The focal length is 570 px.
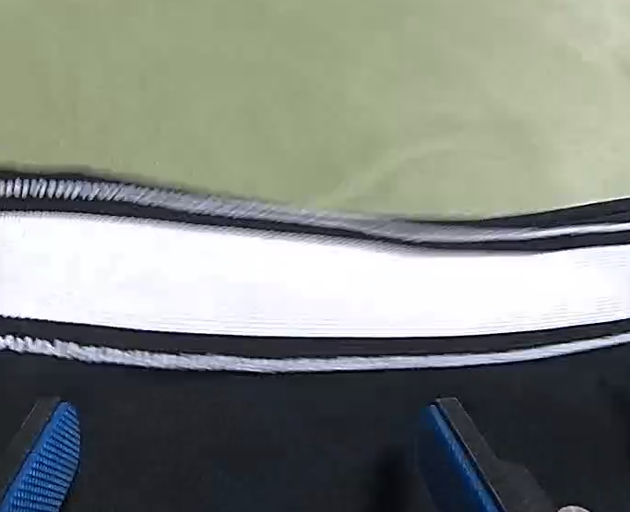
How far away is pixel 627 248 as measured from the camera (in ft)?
0.626

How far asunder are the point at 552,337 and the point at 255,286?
3.72 inches

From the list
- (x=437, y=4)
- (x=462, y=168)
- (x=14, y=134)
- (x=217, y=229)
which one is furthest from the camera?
(x=437, y=4)

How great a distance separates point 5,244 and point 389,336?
4.24 inches

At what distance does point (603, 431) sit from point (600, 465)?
1.1cm

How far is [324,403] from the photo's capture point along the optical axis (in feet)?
0.458

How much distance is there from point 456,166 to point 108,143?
0.189 m

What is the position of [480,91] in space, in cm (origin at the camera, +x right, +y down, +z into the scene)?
(11.9, -11.5, 38.0)

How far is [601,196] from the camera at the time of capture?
34.6cm

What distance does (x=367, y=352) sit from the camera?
0.493ft

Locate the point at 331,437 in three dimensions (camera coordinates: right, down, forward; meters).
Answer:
(0.005, 0.044, 0.135)

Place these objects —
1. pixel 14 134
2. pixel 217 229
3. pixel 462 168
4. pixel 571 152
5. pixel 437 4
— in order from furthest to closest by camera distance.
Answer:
pixel 437 4
pixel 571 152
pixel 462 168
pixel 14 134
pixel 217 229

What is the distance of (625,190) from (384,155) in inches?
7.68

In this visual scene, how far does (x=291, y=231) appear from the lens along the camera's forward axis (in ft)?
0.521

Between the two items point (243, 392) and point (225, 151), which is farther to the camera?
point (225, 151)

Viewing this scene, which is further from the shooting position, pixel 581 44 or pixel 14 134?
pixel 581 44

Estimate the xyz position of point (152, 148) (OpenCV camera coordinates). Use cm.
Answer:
(-7.7, -5.2, 26.3)

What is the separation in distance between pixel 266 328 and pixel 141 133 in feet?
0.535

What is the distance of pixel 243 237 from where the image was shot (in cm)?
15.3

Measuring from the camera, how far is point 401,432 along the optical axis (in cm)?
13.9

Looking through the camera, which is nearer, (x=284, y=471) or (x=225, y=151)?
(x=284, y=471)

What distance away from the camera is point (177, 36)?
330 millimetres

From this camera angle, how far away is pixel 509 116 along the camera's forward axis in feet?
1.219
